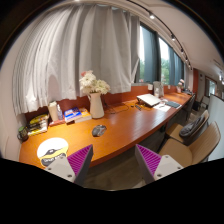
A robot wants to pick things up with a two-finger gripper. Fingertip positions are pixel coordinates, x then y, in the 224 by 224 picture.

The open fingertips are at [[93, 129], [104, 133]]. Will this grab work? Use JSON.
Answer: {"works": true}

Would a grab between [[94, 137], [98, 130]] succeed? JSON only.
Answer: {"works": false, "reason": "finger_hits_object"}

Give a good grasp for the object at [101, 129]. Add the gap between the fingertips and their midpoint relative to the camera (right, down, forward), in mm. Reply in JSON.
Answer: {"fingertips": [[91, 132], [102, 135]], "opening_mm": 85, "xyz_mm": [-98, 139, 538]}

